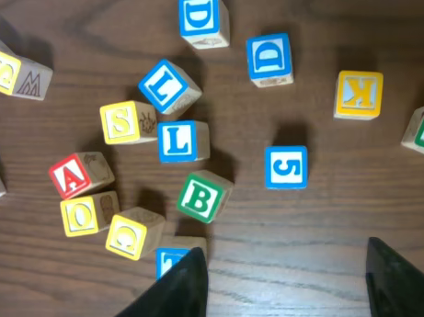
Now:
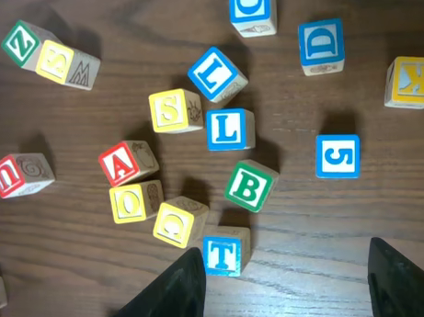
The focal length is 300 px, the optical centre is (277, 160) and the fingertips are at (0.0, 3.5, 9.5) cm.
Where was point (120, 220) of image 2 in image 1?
[71, 234]
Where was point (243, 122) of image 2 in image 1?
[194, 134]
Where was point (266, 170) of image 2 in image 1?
[219, 181]
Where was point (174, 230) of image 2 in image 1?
[127, 242]
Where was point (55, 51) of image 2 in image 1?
[2, 61]
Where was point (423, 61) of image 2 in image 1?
[365, 75]
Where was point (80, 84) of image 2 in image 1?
[30, 95]
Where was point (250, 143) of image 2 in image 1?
[203, 155]
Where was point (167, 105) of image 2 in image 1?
[119, 117]
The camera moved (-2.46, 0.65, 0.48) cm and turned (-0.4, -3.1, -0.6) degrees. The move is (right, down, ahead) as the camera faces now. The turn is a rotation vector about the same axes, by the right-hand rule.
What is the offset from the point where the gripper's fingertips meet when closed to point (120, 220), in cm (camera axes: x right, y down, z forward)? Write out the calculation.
In image 1: (71, 234)
Lens distortion: small
Without the rotation = (71, 234) rotated by (0.4, 3.1, 0.6) degrees = (94, 227)
Disparity in x = 94 - 120 = -26 px
Pixels from centre = 94 - 277 = -183 px
Depth = (focal length * move right - pixels from centre * move ahead) / disparity = (300 * (-2.46) - (-183) * 0.48) / (-26) = (-738 - (-87.84)) / (-26) = -650.16 / (-26) = 25.0 cm
Right of the camera ≈ -13.3 cm
Down from the camera ≈ 5.1 cm
Offset = (right, down, depth) - fingertips = (-13.3, 5.1, 25.0) - (0.0, 3.5, 9.5) = (-13.3, 1.6, 15.5) cm
Would the fingertips close on that exact spot? no
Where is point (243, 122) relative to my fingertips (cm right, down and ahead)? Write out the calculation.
In image 1: (194, 134)
Lens distortion: small
Without the rotation = (194, 134) rotated by (0.4, 3.1, 0.6) degrees = (211, 131)
Disparity in x = 211 - 243 = -32 px
Pixels from centre = 211 - 277 = -66 px
Depth = (focal length * move right - pixels from centre * move ahead) / disparity = (300 * (-2.46) - (-66) * 0.48) / (-32) = (-738 - (-31.68)) / (-32) = -706.32 / (-32) = 22.1 cm
Right of the camera = (x - centre x) * depth / focal length = (243 - 277) * 22.1 / 300 = -2.5 cm
Down from the camera = (y - centre y) * depth / focal length = (122 - 160) * 22.1 / 300 = -2.8 cm
Offset = (right, down, depth) - fingertips = (-2.5, -2.8, 22.1) - (0.0, 3.5, 9.5) = (-2.5, -6.3, 12.6) cm
Would the fingertips close on that exact spot? no
